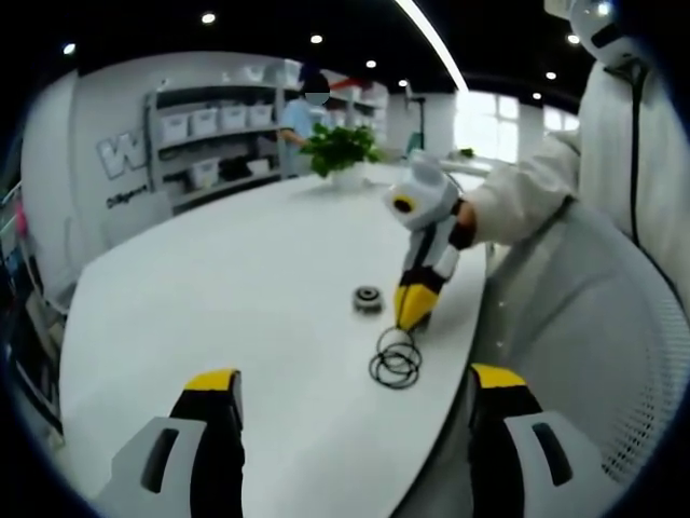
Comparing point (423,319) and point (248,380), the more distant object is point (423,319).
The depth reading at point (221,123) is 1639 mm.
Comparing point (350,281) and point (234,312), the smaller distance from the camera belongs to point (234,312).
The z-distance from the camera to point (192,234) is 605 mm.
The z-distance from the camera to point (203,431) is 50 mm.
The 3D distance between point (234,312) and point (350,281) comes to 188 mm.
